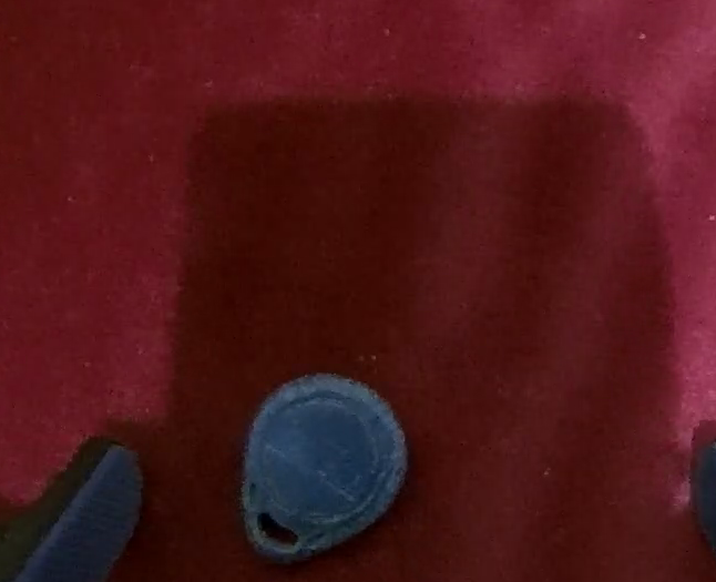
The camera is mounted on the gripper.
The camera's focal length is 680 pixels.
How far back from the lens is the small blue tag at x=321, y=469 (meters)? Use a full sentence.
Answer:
The estimated depth of the small blue tag at x=321, y=469 from the camera is 0.109 metres.
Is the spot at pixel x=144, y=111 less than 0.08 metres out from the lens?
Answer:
No.
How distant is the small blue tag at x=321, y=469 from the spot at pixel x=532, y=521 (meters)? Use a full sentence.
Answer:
Measured in 3D, the distance from the spot at pixel x=532, y=521 to the small blue tag at x=321, y=469 is 0.037 metres.
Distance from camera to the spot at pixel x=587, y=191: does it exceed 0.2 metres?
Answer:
No.
